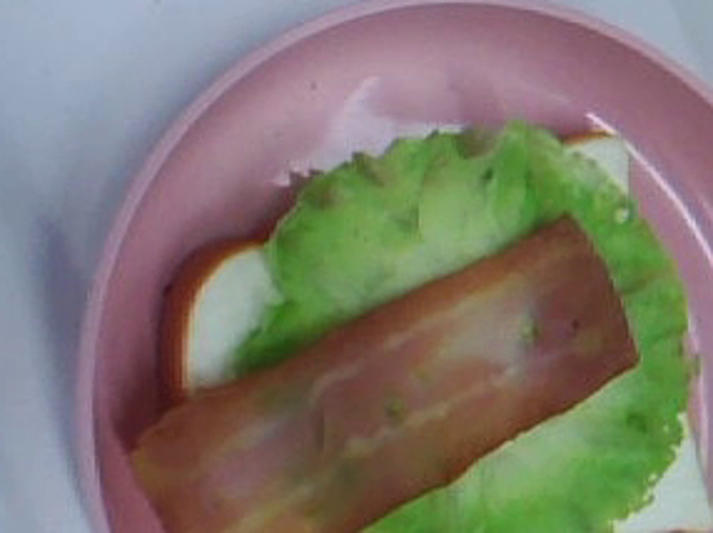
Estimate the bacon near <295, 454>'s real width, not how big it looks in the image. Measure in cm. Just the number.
4.3
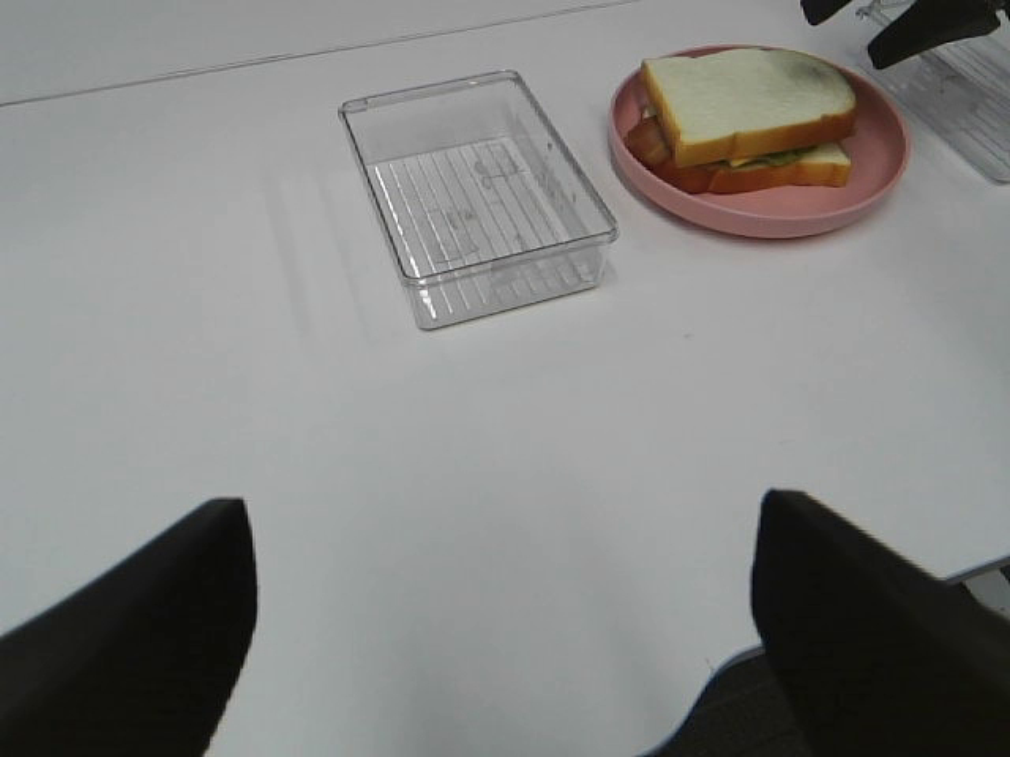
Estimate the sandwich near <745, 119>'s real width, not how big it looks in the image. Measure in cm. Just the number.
14.4
